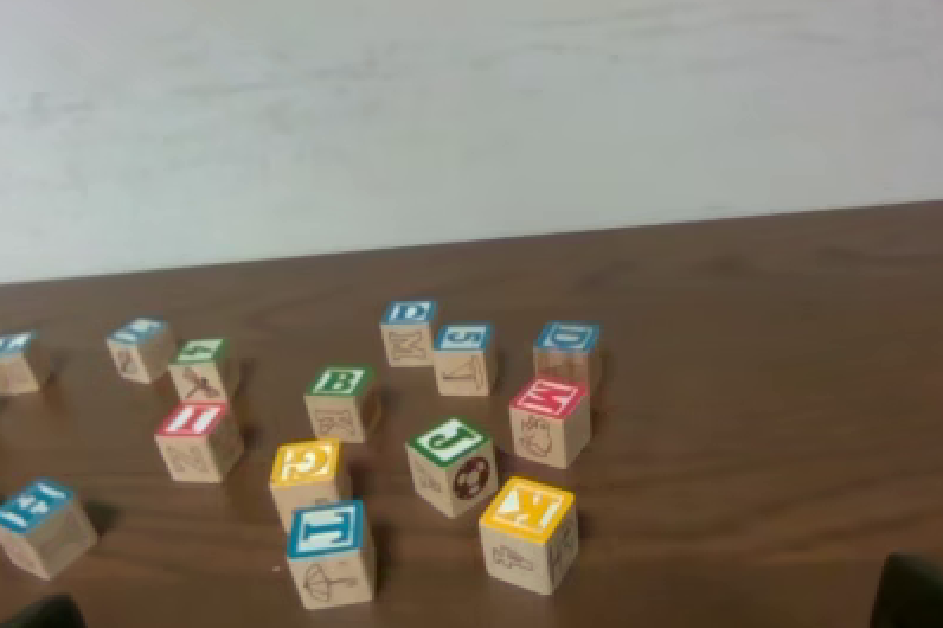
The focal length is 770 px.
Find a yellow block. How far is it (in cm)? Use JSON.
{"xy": [527, 510], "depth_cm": 30.6}
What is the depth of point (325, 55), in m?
0.561
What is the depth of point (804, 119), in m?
0.553
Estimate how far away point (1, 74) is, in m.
0.592
